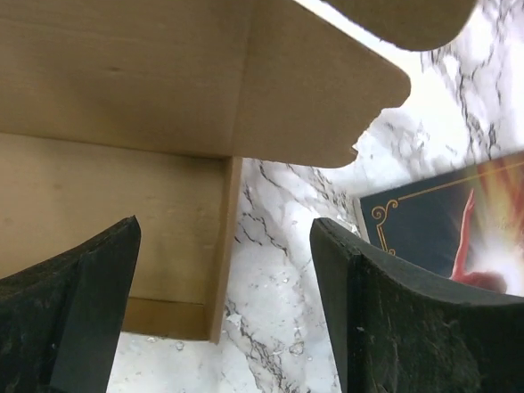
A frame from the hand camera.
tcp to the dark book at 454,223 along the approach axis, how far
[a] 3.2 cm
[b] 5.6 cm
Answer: a
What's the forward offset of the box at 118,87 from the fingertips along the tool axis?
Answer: 2.1 cm
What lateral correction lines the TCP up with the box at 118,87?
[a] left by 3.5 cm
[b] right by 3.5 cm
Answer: a
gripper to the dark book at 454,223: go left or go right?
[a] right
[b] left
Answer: a
